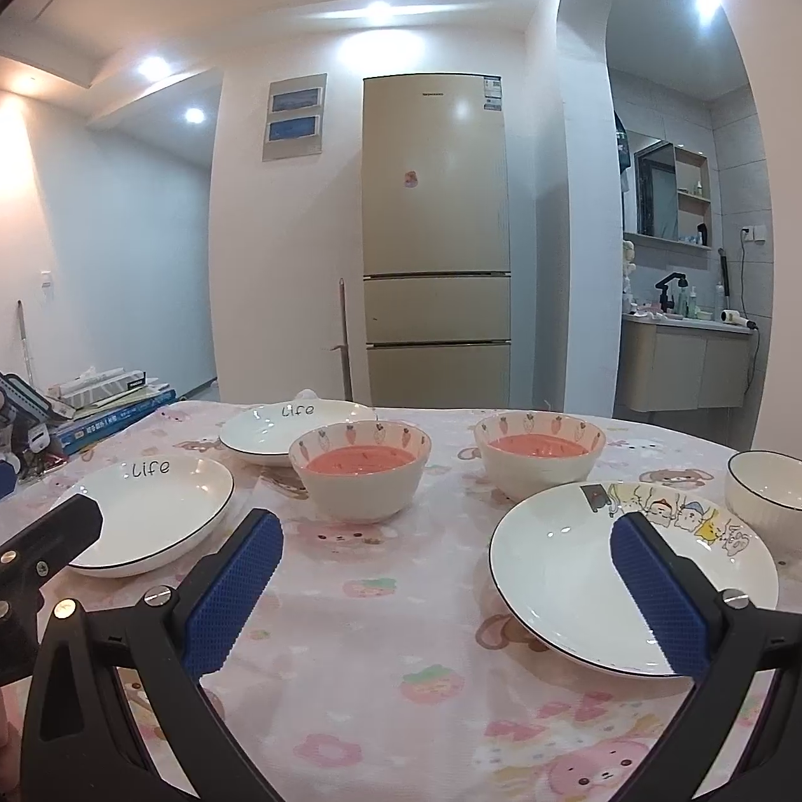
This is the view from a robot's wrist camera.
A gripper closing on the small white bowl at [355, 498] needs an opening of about 3.9 inches.
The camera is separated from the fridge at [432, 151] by 46.5 inches.
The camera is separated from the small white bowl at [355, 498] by 11.1 inches.
